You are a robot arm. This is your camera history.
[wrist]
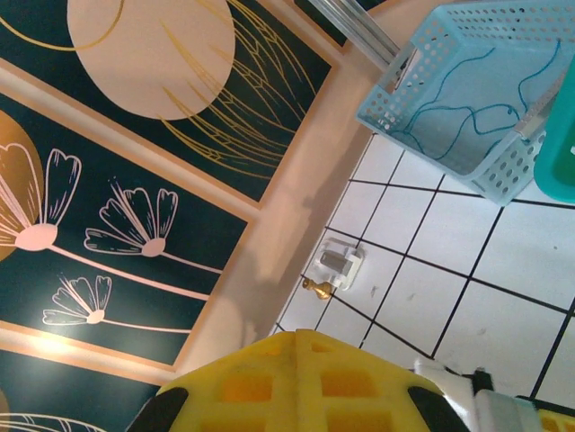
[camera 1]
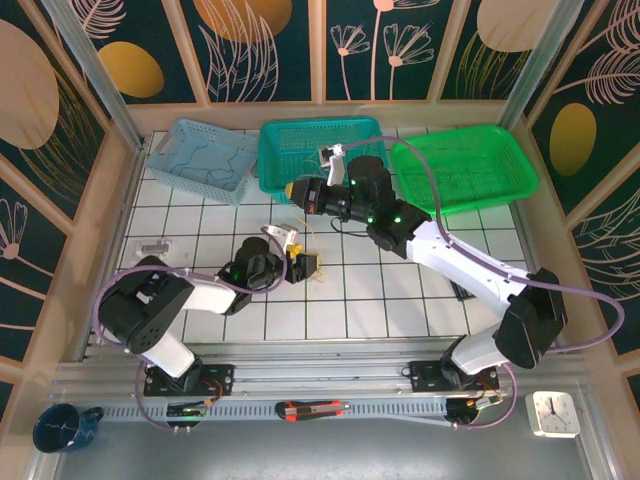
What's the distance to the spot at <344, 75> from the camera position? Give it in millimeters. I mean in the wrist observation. 717 mm
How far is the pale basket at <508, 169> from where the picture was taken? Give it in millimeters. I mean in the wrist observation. 360 mm
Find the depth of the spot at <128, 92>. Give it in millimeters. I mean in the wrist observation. 558 mm
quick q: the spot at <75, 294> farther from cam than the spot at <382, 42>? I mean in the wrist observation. nope
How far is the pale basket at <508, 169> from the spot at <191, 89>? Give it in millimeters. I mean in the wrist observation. 486 mm
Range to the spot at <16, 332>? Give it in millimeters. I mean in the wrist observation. 546 mm
